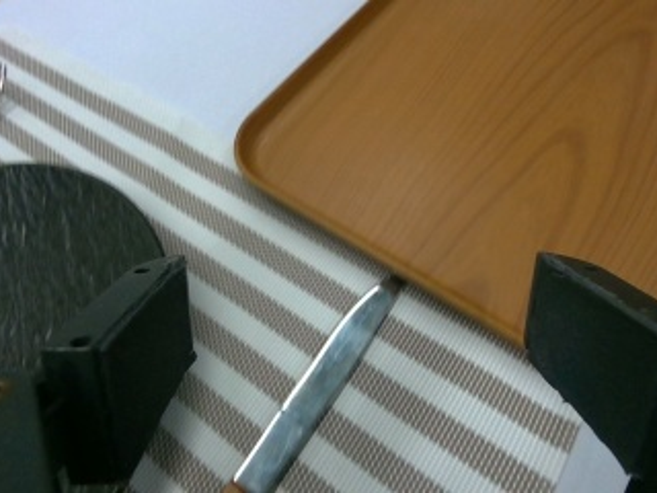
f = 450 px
- Point (25, 354) is it farther from camera than point (600, 132)?
= No.
- Find the distance between the blade located at (321, 387) and point (25, 354). I need it in cm. Number only.
= 13.2
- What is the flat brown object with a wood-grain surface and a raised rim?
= It is a tray with a wood-grain look.
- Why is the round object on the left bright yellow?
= It isn't yellow; it's black.
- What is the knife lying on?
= The knife is lying on a striped cloth.
- If you measured straight from point (169, 218) to point (592, 420) with a ruler, what would you get? I need it in cm. Number only.
= 20.5
- Work out how far point (259, 134) is from point (434, 331). I need it in cm. Number only.
= 14.1
